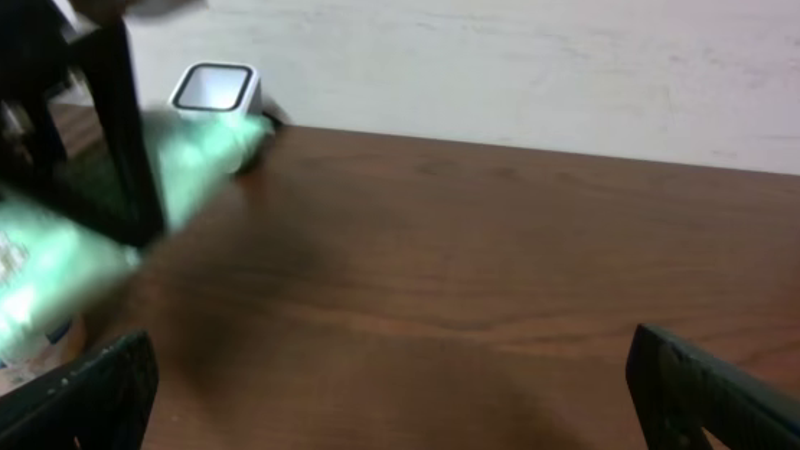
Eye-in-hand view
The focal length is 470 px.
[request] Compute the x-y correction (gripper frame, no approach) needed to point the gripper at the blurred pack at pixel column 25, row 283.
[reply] left: 127 mm, down: 23 mm
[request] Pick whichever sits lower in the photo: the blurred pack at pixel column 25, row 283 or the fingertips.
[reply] the fingertips
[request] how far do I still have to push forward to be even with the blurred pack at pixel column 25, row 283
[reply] ~63 mm
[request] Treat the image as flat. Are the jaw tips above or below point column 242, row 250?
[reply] below
